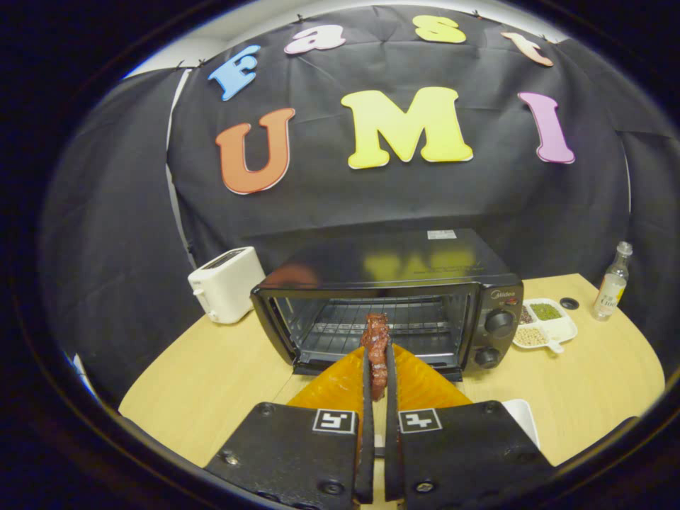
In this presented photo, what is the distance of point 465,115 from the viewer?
46.6 cm

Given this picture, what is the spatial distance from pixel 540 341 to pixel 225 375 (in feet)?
1.967

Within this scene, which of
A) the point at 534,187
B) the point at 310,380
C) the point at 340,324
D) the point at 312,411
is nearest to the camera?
the point at 312,411

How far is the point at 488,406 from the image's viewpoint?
5.1 centimetres

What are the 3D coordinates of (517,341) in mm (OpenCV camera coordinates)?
(299, 171, 285)

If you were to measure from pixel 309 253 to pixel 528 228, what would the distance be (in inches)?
24.27

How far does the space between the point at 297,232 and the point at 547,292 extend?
2.406 ft

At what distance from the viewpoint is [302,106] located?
22.55 inches

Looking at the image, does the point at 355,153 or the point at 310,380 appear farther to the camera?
the point at 355,153

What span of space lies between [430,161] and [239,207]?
0.620 meters

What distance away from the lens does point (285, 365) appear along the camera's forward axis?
380mm

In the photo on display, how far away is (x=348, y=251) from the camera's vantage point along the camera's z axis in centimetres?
36.2

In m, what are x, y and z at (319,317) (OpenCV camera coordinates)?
(-0.042, 0.133, 0.420)

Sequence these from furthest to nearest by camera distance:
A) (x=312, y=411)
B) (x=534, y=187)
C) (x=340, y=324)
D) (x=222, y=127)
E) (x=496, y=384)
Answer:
(x=222, y=127), (x=534, y=187), (x=340, y=324), (x=496, y=384), (x=312, y=411)

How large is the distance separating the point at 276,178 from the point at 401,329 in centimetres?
59.7

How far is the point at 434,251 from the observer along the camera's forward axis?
0.303 m

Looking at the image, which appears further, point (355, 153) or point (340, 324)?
point (355, 153)

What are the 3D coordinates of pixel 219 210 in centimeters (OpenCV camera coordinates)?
(-44.7, -18.9, 75.6)

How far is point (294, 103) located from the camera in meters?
0.573

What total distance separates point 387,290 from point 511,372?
26.8 cm

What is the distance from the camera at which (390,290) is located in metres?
0.234

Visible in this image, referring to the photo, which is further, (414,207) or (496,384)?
(414,207)

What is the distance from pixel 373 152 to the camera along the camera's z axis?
1.891 ft
